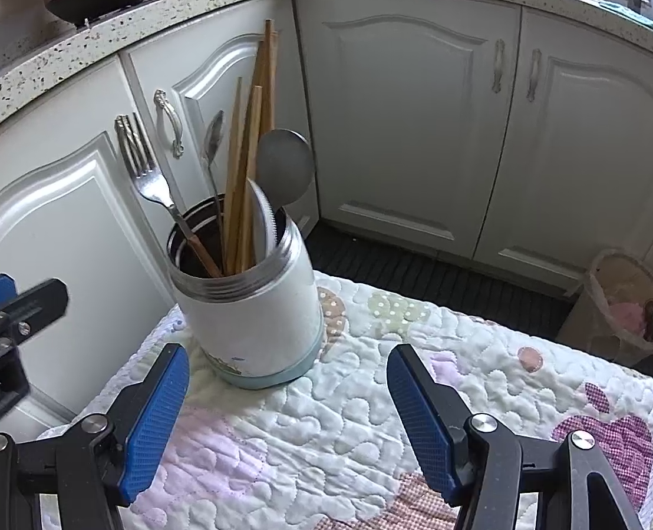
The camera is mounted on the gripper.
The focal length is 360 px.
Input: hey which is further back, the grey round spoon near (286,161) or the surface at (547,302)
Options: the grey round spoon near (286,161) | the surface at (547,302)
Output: the surface at (547,302)
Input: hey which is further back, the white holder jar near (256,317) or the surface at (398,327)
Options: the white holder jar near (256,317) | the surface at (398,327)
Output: the surface at (398,327)
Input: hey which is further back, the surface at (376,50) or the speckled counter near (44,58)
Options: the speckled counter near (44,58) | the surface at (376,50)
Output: the surface at (376,50)
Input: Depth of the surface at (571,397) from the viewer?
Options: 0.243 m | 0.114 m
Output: 0.243 m
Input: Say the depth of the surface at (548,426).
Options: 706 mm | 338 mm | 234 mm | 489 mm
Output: 234 mm
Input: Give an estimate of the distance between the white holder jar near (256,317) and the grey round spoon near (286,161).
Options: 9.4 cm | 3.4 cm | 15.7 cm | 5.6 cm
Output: 9.4 cm
